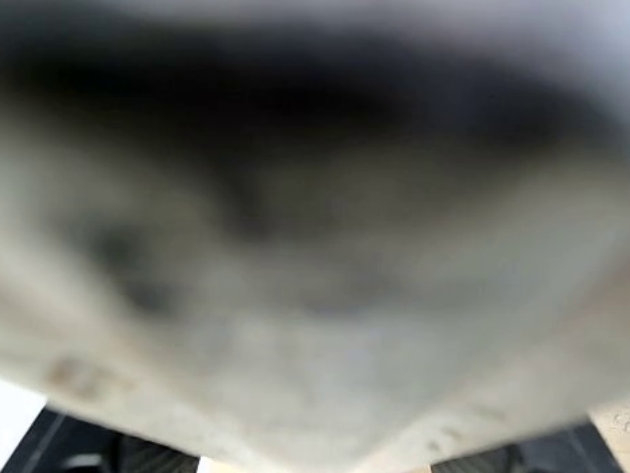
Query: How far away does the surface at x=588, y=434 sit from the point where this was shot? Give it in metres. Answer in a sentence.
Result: Seen from the camera, the surface at x=588, y=434 lies at a depth of 0.051 metres.
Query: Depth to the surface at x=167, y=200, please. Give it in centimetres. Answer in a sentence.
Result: Measured from the camera, the surface at x=167, y=200 is 3.8 centimetres away.
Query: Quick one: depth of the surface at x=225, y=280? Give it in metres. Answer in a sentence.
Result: Along the camera's viewing axis, the surface at x=225, y=280 is 0.044 metres out.
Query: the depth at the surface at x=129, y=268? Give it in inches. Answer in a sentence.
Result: The distance between the lens and the surface at x=129, y=268 is 1.6 inches.
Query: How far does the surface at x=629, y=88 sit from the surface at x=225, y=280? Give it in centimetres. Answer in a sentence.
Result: The surface at x=225, y=280 and the surface at x=629, y=88 sit about 4.4 centimetres from each other.
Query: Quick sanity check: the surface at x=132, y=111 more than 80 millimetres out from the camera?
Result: No
